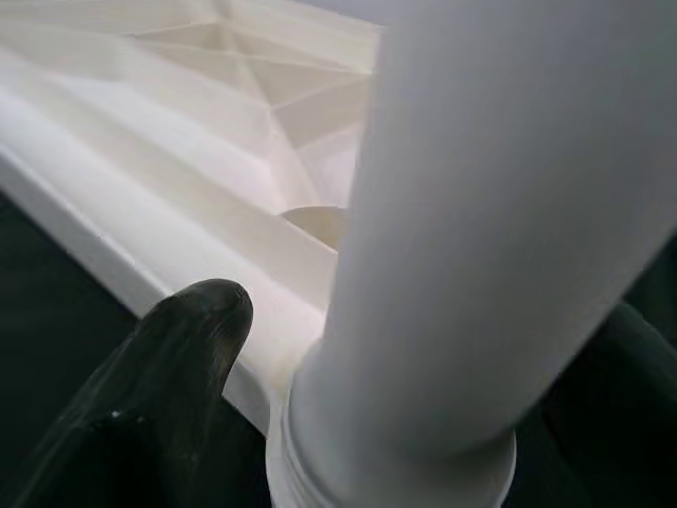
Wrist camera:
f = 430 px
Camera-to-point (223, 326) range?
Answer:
7.6 cm.
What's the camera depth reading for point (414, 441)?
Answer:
6.4 cm.
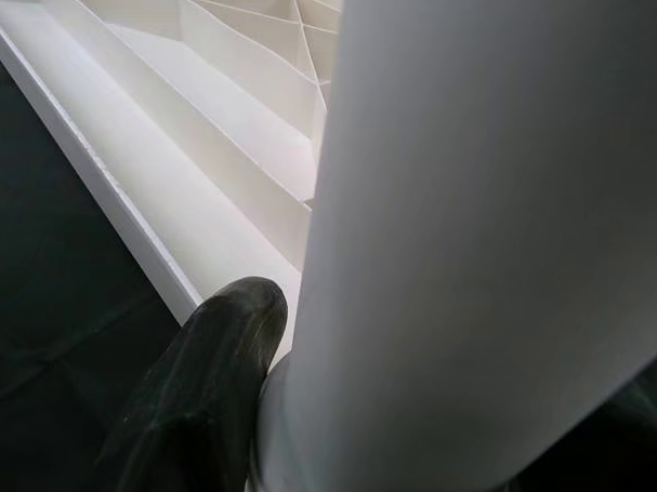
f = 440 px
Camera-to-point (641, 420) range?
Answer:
6.0 cm.
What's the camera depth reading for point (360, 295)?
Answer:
6.1 cm.
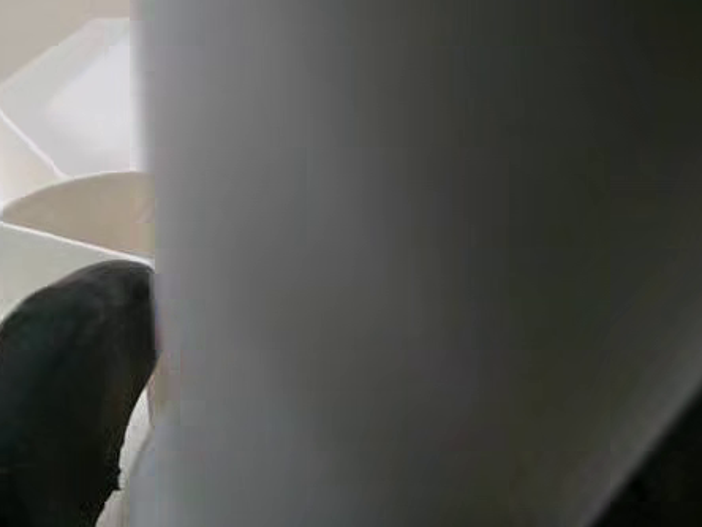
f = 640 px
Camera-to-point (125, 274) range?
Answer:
8.1 cm.
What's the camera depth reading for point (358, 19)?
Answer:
4.2 cm.
